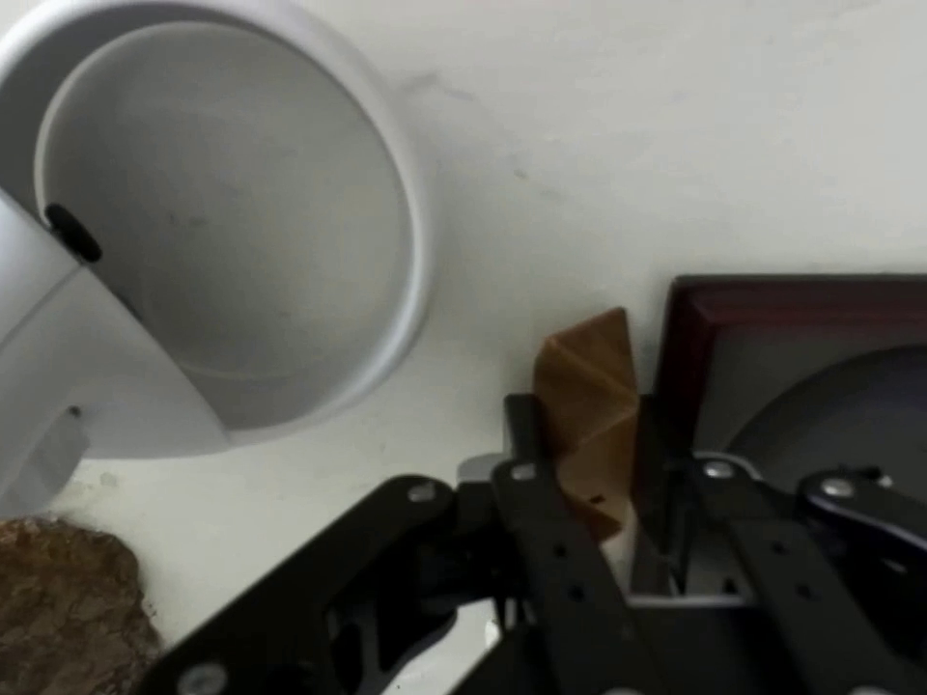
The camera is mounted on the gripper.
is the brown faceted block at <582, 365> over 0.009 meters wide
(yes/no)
yes
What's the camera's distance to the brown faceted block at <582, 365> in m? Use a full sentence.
The depth at the brown faceted block at <582, 365> is 0.153 meters.
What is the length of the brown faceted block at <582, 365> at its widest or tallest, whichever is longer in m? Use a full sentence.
The longest visible dimension of the brown faceted block at <582, 365> is 0.049 meters.
